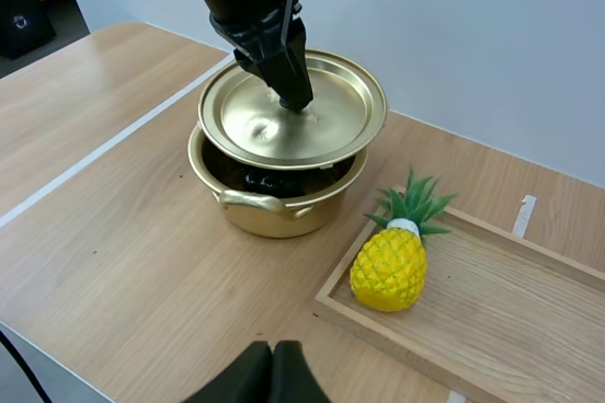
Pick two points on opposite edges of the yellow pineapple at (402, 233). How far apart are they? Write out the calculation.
Physical span ≈ 12.2 cm
Opposite edges: (369, 305), (428, 177)
Span in pixels = √((428 - 369)² + (305 - 177)²) = 141 px
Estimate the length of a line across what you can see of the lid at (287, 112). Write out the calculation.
Physical span ≈ 16.4 cm
Opposite edges: (202, 128), (384, 96)
Span in pixels = √((384 - 202)² + (128 - 96)²) = 185 px
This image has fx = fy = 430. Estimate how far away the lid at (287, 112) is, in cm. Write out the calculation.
Distance = focal length × physical span / span in pixels = 430 × 16.4 / 185 = 38.1 cm
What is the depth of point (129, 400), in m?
0.32
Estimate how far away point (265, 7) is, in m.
0.28
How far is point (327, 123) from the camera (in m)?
0.37
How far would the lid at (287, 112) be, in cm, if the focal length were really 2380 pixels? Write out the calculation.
Distance = focal length × physical span / span in pixels = 2380 × 16.4 / 185 = 211.0 cm
